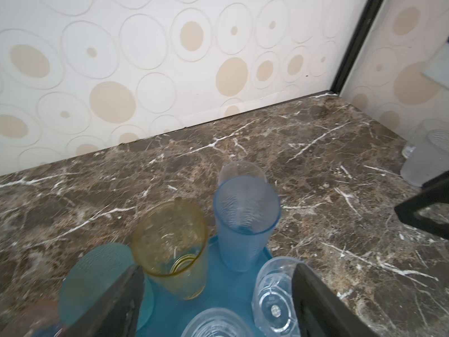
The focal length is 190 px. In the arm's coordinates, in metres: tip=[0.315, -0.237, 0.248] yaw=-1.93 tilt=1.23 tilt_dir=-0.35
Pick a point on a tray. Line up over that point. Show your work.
Tray: at (229, 288)
Spot straight below the gripper: (217, 326)
Gap right in the picture ≈ 0.018 m
Gap up in the picture ≈ 0.051 m
Picture right, in the arm's axes = (cos(yaw), sin(yaw)) = (cos(-1.93), sin(-1.93)) = (-0.352, -0.936)
Picture up, in the arm's axes = (-sin(yaw), cos(yaw)) = (0.936, -0.352)
Move = gap right × picture right + gap up × picture up = 0.018 × (-0.352, -0.936) + 0.051 × (0.936, -0.352) = (0.041, -0.035) m
New position = tip + move = (0.315, -0.237) + (0.041, -0.035) = (0.356, -0.272) m
Length of the move = √(0.041² + (-0.035)²) = 0.054 m
Lined up before the move (within 0.02 m)? 0.054 ≥ 0.02, so no
